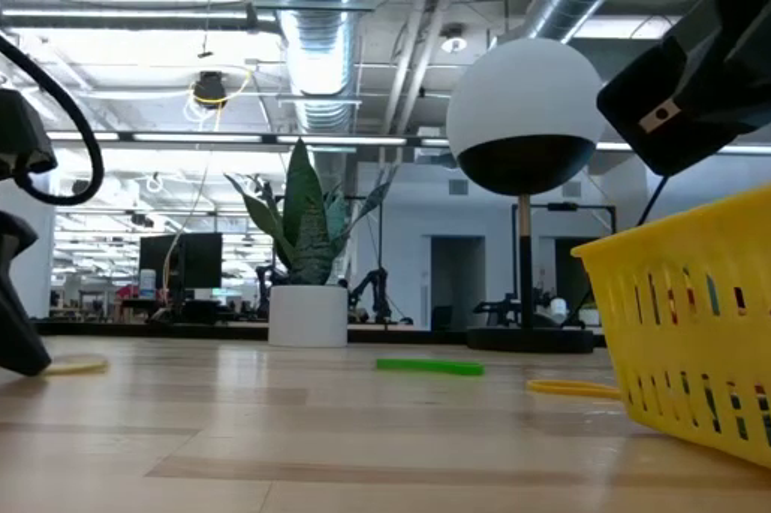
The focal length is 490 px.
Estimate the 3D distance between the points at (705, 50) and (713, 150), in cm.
7.0
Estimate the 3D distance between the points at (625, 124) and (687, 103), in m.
0.107
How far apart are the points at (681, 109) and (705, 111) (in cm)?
9.5
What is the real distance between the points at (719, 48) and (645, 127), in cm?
8.4
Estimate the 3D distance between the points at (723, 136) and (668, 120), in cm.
2.9
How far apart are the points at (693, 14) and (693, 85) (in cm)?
6.6
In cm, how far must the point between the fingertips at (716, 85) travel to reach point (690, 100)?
0.8
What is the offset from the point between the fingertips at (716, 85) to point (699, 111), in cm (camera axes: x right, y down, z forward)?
0.0, 0.6, 0.7
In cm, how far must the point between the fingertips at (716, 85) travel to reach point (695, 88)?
1.0
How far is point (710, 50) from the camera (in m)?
0.185
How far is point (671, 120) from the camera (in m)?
0.266
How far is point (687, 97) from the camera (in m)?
0.171
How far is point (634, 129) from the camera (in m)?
0.267
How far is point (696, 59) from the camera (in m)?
0.194
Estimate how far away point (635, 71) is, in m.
0.250
